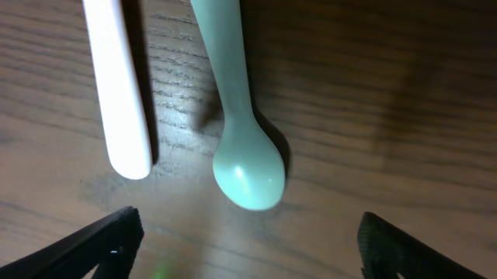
fingertips to the pale green spoon:
3 cm
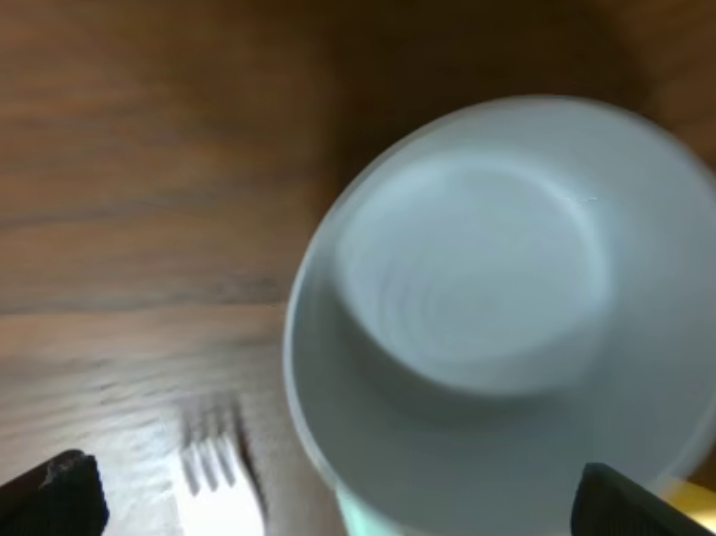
fingertips to the white fork:
12 cm
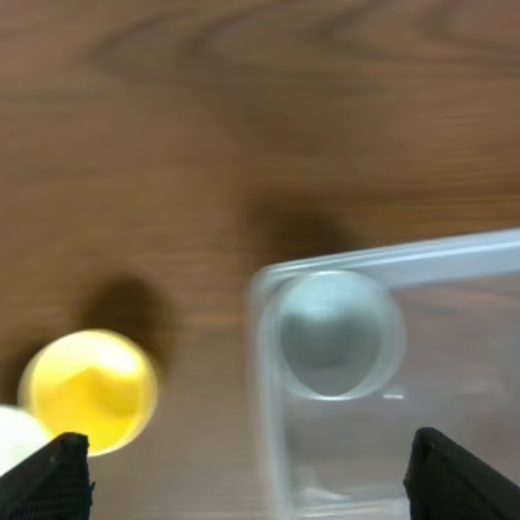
fingertips to the yellow cup:
31 cm
